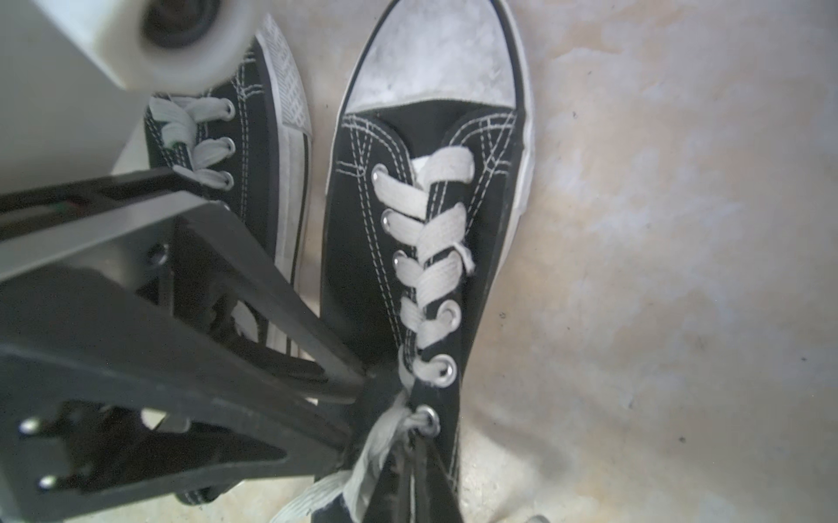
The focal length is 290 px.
Query: Up or down, going by the wrist camera, to point the end effector at the top eyelet at (432, 417)? Answer in a sentence.
Result: Head up to aim at the top eyelet at (432, 417).
